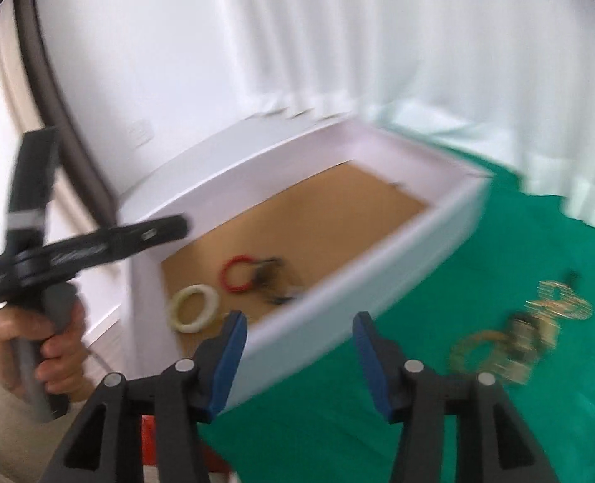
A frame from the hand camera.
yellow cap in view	False
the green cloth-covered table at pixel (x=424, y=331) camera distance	25.1 cm
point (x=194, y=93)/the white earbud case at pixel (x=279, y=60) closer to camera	No white earbud case visible
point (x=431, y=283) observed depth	29.2 cm
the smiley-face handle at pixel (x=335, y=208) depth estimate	Not in the image
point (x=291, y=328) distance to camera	18.4 cm
